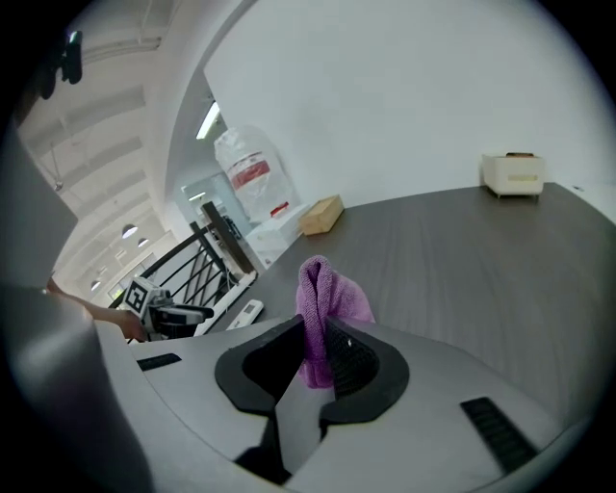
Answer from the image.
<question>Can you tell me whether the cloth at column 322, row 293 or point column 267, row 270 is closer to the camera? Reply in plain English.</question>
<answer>Should be the cloth at column 322, row 293.</answer>
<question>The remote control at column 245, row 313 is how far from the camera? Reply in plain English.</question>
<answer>Roughly 329 mm.</answer>
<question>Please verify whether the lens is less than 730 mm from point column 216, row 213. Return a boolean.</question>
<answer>false</answer>
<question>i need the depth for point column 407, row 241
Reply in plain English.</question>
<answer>About 320 mm from the camera.</answer>
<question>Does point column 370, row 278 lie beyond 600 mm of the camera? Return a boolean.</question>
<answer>false</answer>
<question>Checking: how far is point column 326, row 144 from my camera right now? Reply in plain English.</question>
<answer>About 575 mm.</answer>
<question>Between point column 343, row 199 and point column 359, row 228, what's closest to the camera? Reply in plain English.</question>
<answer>Point column 359, row 228 sits closer.</answer>
